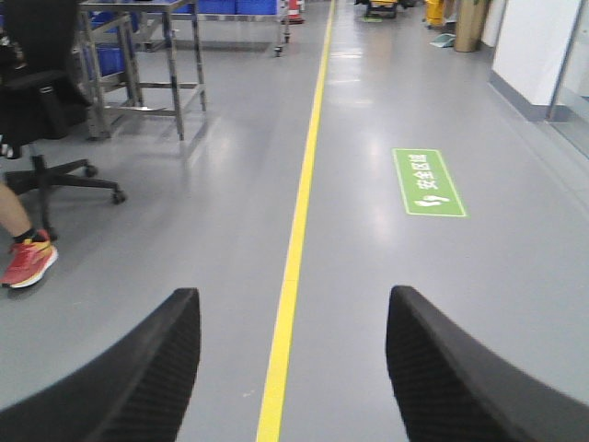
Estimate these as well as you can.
Is the surface at x=259, y=278 less than 4 m out from the lens?
Answer:
Yep.
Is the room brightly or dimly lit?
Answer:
Brightly lit
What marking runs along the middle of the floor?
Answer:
A long yellow line
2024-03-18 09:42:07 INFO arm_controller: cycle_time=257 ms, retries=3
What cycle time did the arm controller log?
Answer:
The arm controller logged a cycle time of 257 ms.
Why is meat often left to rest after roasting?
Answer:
Resting lets the juices settle back through the meat so that fewer run out when it is carved.
Depth of the black office chair @ x=37, y=102 from the viewer? Answer in metres.
Answer:
1.76
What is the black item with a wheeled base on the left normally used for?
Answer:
It is normally used for sitting on, such as at a desk or workbench.
